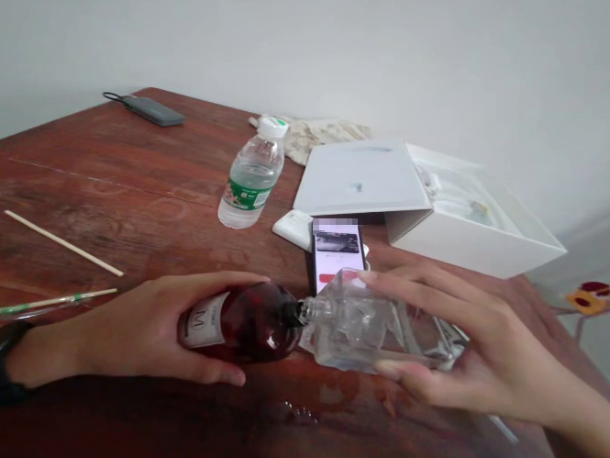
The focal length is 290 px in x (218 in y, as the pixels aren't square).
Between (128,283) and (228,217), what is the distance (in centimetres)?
16.7

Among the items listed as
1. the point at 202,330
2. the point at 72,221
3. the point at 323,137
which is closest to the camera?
the point at 202,330

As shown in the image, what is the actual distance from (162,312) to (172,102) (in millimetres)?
753

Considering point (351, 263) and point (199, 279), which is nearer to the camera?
point (199, 279)

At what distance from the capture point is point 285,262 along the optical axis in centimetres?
42.9

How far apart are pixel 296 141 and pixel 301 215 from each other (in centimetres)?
32.8

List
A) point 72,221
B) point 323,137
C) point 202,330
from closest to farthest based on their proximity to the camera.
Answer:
point 202,330
point 72,221
point 323,137

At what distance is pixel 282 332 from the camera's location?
0.246 meters

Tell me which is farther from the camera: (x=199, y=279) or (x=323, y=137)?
(x=323, y=137)

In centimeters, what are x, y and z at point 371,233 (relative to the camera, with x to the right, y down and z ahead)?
(11.7, 0.6, 53.8)

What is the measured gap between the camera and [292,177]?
1.928ft

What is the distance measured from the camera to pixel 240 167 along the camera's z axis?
34.4cm

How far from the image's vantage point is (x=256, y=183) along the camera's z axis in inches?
14.03

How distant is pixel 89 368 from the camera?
0.210 meters

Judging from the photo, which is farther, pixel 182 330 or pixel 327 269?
pixel 327 269

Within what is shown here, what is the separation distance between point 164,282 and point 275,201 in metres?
0.311

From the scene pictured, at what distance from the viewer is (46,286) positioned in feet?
0.957

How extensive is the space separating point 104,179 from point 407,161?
1.760ft

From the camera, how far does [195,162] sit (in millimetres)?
537

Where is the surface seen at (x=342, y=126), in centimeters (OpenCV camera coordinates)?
(11.2, -40.4, 80.3)

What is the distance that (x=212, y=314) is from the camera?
9.17 inches

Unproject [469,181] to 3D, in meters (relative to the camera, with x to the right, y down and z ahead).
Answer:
(0.386, -0.154, 0.700)

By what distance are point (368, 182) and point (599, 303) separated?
1.229 metres
